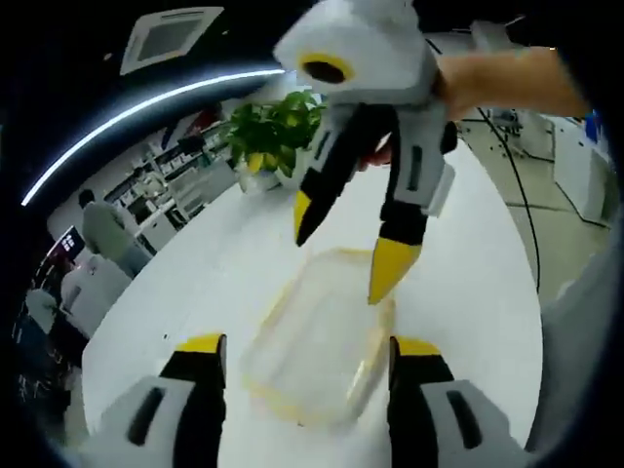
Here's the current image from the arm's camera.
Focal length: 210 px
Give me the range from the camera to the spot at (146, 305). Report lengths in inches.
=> 17.6 in
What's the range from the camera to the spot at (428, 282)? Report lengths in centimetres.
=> 22.8 cm
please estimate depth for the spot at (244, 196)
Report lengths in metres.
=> 0.846 m
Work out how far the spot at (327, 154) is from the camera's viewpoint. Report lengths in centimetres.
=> 14.7 cm
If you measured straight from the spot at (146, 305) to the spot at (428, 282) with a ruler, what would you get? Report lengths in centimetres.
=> 68.6 cm
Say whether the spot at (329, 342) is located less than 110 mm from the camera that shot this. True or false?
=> False
